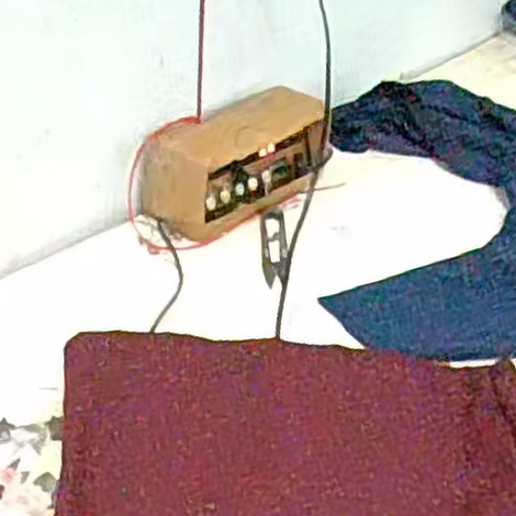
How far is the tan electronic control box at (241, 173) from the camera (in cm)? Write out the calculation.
Opposite edges: (138, 204), (322, 131)
Real span ≈ 18.5 cm
Apparent span = √((322 - 138)² + (204 - 131)²) = 198 px
Focal length ≈ 830 px
Distance from the camera = focal length · real span / apparent span = 830 · 18.5 / 198 = 77.6 cm
